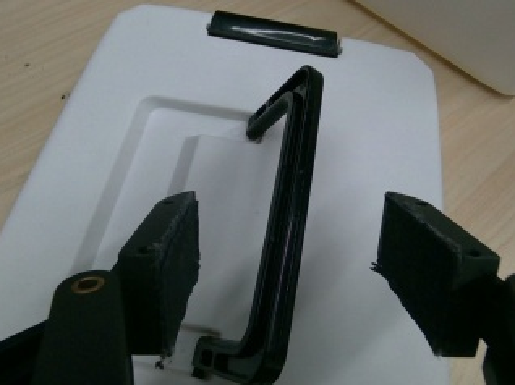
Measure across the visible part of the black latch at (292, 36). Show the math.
Real size ≈ 6.8 cm
Edge pixels: (211, 22), (339, 45)
Size in pixels = √((339 − 211)² + (45 − 22)²) = 130 px
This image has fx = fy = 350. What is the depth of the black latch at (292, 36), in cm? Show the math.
Depth = focal length × real size ÷ size in pixels = 350 × 6.8 ÷ 130 = 18.3 cm
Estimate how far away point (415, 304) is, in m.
0.083
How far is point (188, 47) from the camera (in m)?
0.179
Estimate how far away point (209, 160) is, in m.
0.154
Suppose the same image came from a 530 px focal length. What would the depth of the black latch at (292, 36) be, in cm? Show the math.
Depth = focal length × real size ÷ size in pixels = 530 × 6.8 ÷ 130 = 27.7 cm
